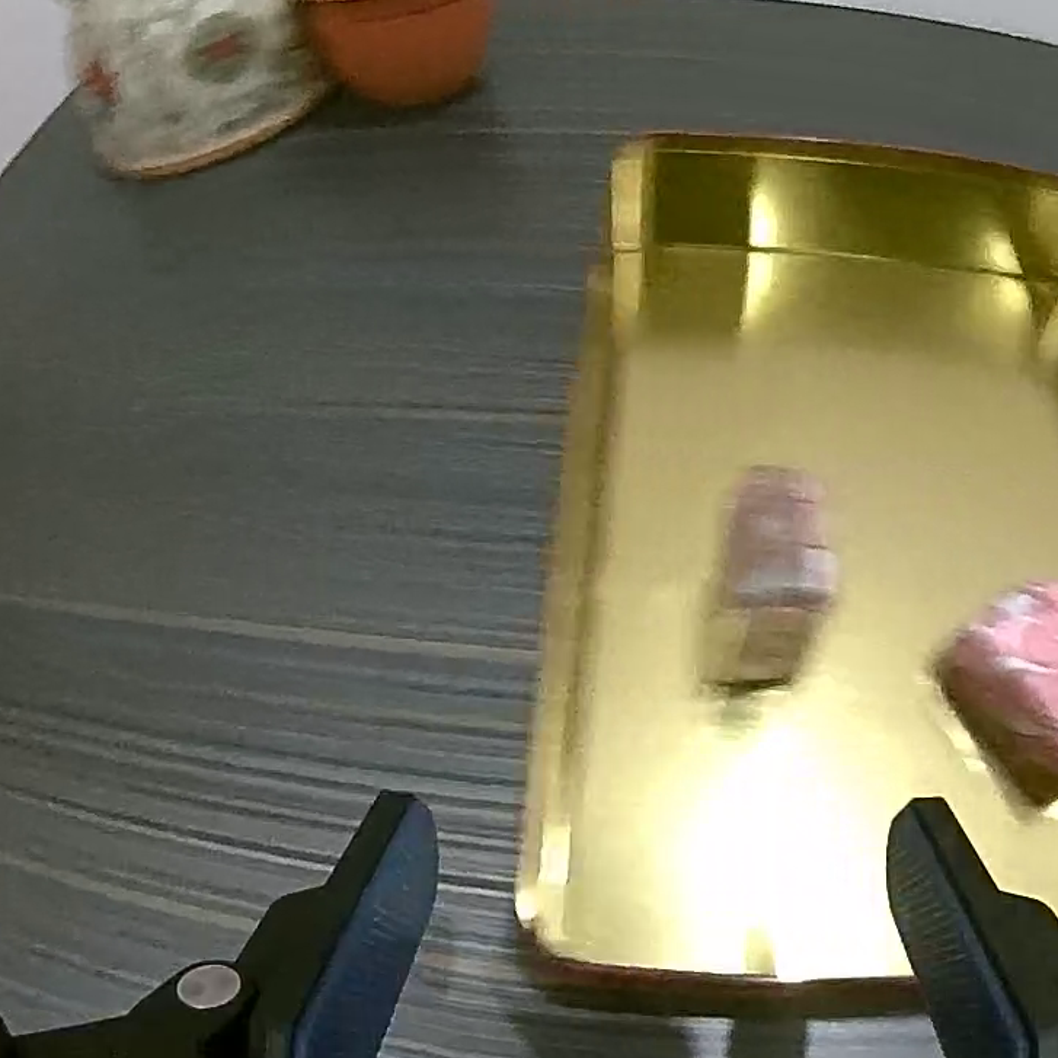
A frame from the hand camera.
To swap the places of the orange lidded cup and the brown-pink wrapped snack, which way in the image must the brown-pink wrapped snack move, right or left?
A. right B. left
B
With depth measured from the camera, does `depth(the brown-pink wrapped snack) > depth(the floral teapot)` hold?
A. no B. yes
A
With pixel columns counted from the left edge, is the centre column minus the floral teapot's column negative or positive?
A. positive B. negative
A
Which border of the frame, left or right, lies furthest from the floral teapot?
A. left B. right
B
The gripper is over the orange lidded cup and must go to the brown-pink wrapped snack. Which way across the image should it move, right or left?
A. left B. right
B
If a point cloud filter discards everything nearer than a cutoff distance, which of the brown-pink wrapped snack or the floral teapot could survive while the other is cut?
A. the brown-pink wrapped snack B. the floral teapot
B
